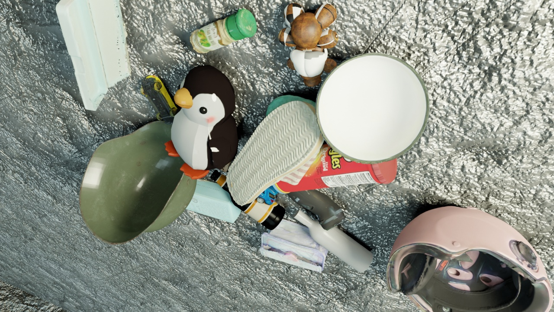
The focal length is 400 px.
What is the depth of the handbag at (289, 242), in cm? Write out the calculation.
Opposite edges: (261, 234), (327, 254)
Physical size across the view ≈ 16.4 cm
Apparent size = √((327 − 261)² + (254 − 234)²) = 69 px
Depth = focal length × physical size / apparent size = 400 × 16.4 / 69 = 95.1 cm
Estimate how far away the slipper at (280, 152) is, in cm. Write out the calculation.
Opposite edges: (226, 181), (316, 118)
Physical size across the view ≈ 19.1 cm
Apparent size = √((316 − 226)² + (181 − 118)²) = 110 px
Depth = focal length × physical size / apparent size = 400 × 19.1 / 110 = 69.5 cm
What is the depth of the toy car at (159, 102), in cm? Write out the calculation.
Opposite edges: (145, 78), (172, 122)
Physical size across the view ≈ 10.3 cm
Apparent size = √((172 − 145)² + (122 − 78)²) = 52 px
Depth = focal length × physical size / apparent size = 400 × 10.3 / 52 = 79.2 cm
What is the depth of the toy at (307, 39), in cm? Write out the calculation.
Opposite edges: (307, 12), (308, 86)
Physical size across the view ≈ 10.8 cm
Apparent size = √((308 − 307)² + (86 − 12)²) = 74 px
Depth = focal length × physical size / apparent size = 400 × 10.8 / 74 = 58.4 cm
